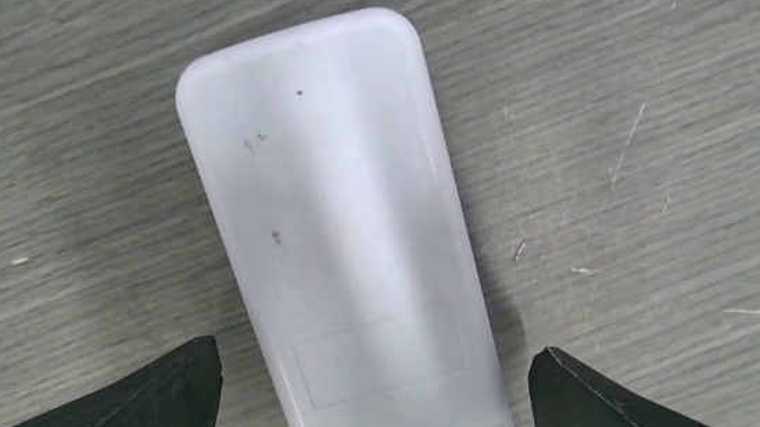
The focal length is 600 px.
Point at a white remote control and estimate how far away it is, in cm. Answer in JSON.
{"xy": [350, 276], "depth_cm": 13.6}
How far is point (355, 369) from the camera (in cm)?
14.2
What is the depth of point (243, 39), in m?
0.139
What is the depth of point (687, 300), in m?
0.162
